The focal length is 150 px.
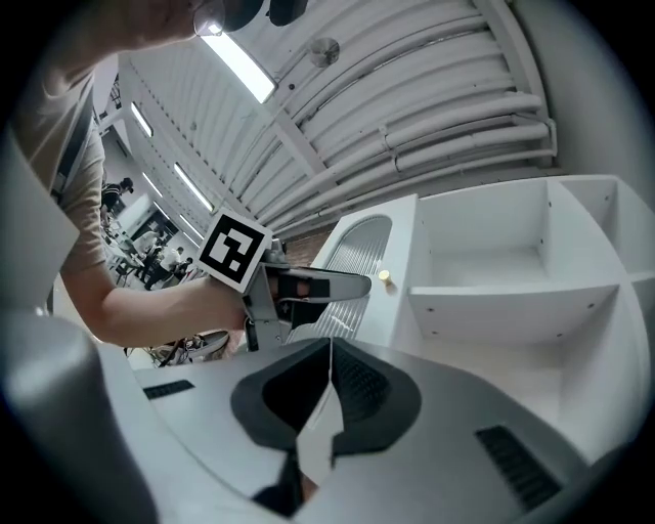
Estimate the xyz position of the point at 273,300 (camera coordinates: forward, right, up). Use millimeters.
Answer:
(158, -60, -40)

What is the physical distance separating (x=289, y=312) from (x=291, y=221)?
1729 millimetres

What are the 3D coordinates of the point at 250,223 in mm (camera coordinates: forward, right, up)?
(134, -75, 37)

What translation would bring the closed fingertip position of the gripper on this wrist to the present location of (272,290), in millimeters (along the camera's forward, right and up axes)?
(46, -52, 25)

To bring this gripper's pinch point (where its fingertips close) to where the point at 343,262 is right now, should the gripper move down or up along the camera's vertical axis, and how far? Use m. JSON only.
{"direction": "up", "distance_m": 0.054}

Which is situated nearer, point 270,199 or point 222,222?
point 222,222

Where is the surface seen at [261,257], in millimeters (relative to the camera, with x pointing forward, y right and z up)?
(135, -63, 5)

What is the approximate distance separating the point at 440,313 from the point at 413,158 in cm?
92.0

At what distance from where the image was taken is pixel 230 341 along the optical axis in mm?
1092

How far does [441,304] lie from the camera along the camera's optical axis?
8.90 inches

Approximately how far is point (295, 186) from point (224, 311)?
199.2cm

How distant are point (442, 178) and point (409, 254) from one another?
3.135ft

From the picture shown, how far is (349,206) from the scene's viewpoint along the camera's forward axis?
1.27 meters

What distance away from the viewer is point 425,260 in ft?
1.25

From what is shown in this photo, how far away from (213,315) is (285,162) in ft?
6.37

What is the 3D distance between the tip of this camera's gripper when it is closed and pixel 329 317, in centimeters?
20.2

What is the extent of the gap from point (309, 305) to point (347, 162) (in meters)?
1.09

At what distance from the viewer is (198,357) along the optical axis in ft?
3.64

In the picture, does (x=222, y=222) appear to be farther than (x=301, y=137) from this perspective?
No

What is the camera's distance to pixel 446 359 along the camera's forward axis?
29.1 cm

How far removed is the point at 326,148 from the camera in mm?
1292

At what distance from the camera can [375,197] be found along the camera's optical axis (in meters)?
1.11

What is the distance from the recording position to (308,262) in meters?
1.22

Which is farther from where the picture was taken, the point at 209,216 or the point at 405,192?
the point at 209,216

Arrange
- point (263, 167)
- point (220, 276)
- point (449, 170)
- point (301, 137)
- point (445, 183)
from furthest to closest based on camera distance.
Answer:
point (263, 167), point (301, 137), point (445, 183), point (449, 170), point (220, 276)

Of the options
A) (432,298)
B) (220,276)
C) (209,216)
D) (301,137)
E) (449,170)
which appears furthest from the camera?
(209,216)

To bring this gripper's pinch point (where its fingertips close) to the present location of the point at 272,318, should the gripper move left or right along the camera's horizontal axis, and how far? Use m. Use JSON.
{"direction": "left", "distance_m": 0.050}
